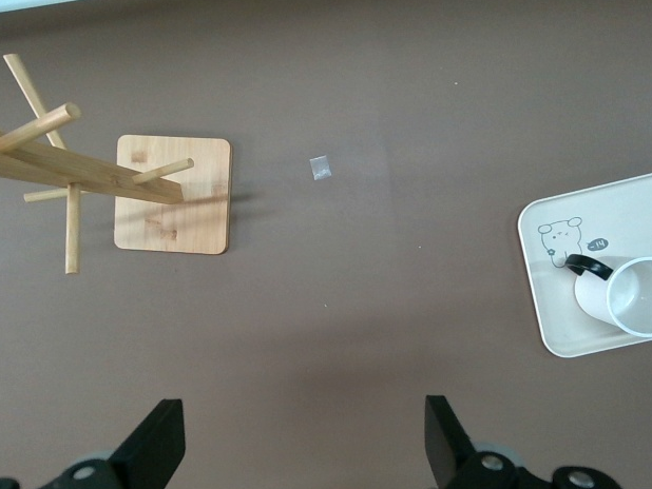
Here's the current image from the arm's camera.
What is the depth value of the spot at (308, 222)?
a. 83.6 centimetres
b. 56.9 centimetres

b

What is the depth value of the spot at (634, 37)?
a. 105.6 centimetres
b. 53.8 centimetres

b

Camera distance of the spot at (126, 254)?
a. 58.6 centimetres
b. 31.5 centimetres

a

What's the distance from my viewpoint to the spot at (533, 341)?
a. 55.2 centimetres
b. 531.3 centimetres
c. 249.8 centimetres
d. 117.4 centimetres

a

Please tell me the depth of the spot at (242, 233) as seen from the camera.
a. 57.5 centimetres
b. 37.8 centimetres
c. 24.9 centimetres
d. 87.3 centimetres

a

